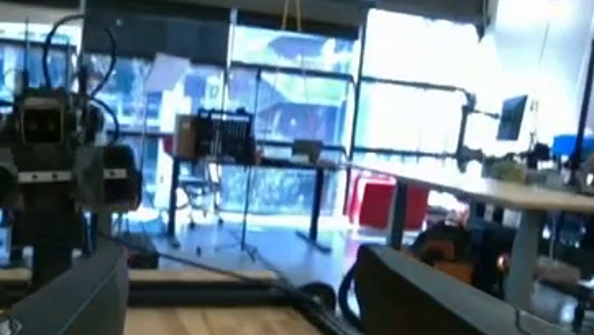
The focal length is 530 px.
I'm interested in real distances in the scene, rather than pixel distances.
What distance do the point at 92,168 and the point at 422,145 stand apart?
201.89 inches

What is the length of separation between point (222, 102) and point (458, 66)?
2.356 meters

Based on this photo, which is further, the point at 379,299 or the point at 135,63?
the point at 135,63

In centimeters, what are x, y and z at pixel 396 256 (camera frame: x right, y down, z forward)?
(1.8, 1.6, 10.2)

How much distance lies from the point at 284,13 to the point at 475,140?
1.974 m

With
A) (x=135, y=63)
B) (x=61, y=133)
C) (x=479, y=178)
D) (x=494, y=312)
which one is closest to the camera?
(x=494, y=312)

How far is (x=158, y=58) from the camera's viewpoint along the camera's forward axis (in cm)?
451.2

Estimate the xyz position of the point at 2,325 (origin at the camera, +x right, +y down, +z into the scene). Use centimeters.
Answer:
(-3.7, 2.0, 6.2)

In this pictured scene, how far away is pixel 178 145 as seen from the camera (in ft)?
14.040

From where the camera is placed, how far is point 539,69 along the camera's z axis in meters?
5.184

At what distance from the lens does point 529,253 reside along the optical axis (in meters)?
3.038

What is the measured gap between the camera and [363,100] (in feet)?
17.222

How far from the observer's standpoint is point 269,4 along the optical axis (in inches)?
194.26

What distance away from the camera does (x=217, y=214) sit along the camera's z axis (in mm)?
4602

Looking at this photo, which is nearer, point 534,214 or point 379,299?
point 379,299

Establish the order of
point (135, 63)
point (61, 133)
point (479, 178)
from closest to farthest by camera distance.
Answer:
point (61, 133) → point (479, 178) → point (135, 63)

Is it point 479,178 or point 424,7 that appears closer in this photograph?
point 479,178

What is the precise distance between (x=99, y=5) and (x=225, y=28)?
1.129m

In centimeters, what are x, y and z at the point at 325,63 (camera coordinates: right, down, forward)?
(24.1, -97.0, 514.0)

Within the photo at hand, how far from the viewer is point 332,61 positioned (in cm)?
515.8

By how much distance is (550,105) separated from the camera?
5087 mm

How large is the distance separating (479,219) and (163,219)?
2.503 metres

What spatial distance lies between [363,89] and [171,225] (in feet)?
7.312
